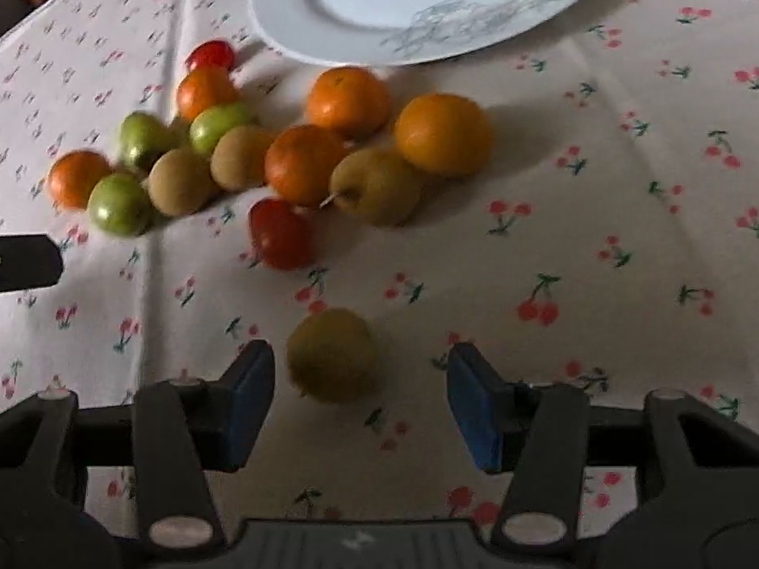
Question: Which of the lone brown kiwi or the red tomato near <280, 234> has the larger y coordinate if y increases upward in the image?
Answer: the red tomato

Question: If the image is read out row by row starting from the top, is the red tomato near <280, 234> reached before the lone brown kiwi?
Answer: yes

